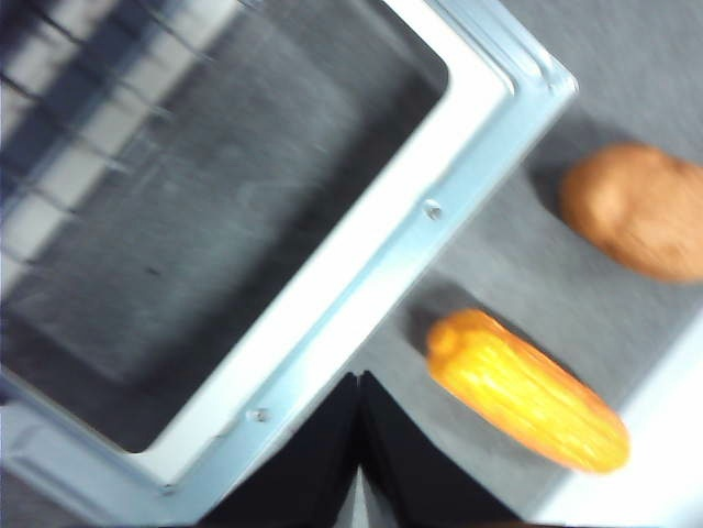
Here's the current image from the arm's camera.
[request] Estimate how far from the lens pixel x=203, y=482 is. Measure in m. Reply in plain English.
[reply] Pixel x=203, y=482 sits about 0.23 m away.
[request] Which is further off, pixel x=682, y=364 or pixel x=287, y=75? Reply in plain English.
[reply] Pixel x=682, y=364 sits farther back.
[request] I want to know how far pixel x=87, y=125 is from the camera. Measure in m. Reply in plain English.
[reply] Pixel x=87, y=125 sits about 0.24 m away.
